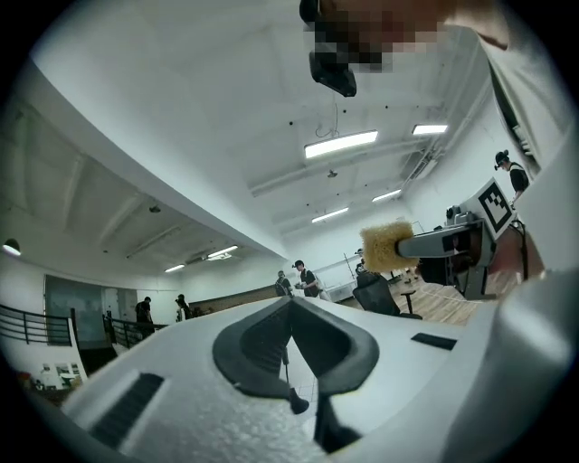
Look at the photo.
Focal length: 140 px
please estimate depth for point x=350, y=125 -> roughly 2.20 metres
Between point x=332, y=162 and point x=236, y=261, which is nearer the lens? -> point x=332, y=162
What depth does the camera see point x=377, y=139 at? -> roughly 2.62 metres
